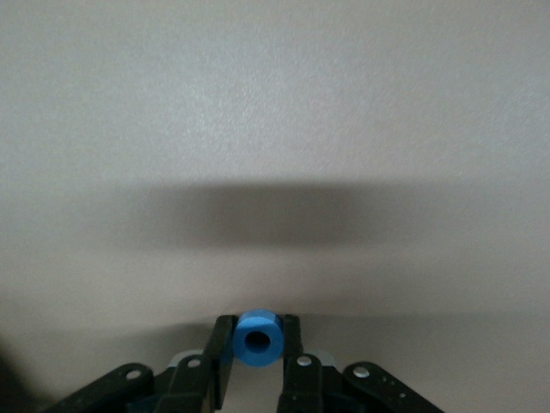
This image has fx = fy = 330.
[request] More than 10 inches between the camera and the point at x=491, y=96? Yes or no?
[reply] No
[request] What depth would a depth sensor at the camera report for the point at x=49, y=67?
[reply] Roughly 5.3 inches
[request] How far does the camera sit from the point at x=227, y=298?
[reply] Roughly 6.0 inches
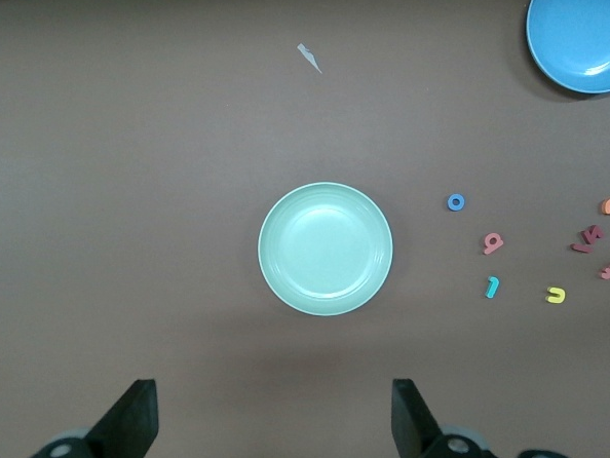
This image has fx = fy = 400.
[request] More than 9 inches between the camera and the point at x=317, y=93? Yes or no?
[reply] Yes
[request] What depth would a depth sensor at the camera report for the point at x=347, y=240?
[reply] Roughly 23.7 inches
[request] How far does the camera sit from the point at x=396, y=178?
[reply] Roughly 23.8 inches
